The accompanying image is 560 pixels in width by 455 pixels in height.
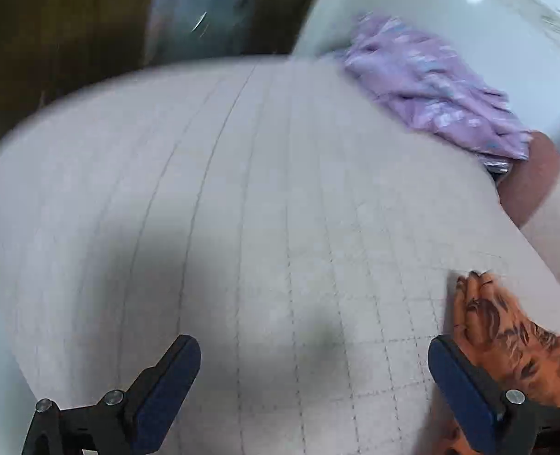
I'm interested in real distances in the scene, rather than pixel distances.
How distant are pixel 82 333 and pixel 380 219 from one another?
26.6cm

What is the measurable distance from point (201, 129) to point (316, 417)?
0.871ft

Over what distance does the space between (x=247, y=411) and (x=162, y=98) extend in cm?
32.3

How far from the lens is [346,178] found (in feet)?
0.970

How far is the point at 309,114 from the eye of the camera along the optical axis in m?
0.367

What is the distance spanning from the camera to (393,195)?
30.8cm

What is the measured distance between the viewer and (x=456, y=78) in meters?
0.510

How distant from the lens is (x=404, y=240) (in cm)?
26.3

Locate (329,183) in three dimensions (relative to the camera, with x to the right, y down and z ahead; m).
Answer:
(0.049, -0.045, 0.280)

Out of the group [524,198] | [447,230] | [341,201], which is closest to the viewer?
[341,201]

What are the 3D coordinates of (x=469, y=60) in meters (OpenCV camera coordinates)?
(0.538, -0.526, 0.603)

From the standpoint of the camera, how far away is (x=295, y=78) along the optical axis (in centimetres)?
45.2

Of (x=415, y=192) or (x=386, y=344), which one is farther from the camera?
(x=415, y=192)

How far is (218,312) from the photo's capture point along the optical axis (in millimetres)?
159

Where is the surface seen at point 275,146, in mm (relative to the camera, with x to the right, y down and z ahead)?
(-6, -84, 289)

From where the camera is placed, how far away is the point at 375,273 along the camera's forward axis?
22.0cm

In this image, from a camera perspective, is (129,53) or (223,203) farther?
(129,53)

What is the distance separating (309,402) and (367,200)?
20.7cm

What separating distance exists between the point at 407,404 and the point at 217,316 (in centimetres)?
13.9

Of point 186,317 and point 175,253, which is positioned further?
point 175,253

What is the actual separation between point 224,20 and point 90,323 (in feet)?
2.897

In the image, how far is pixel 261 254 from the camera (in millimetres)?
196

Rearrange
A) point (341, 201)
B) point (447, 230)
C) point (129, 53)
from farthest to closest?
point (129, 53) → point (447, 230) → point (341, 201)
